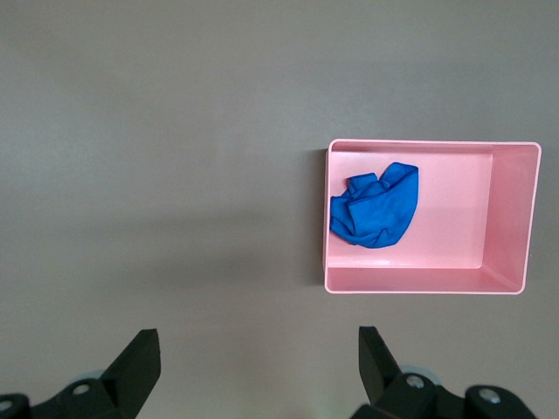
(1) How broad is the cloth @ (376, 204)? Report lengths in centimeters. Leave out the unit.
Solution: 15.0
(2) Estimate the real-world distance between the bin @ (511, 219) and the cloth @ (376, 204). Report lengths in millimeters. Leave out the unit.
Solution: 224
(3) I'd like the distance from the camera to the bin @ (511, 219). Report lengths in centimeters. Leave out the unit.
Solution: 56.0
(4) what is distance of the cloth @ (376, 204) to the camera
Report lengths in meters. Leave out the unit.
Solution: 0.576
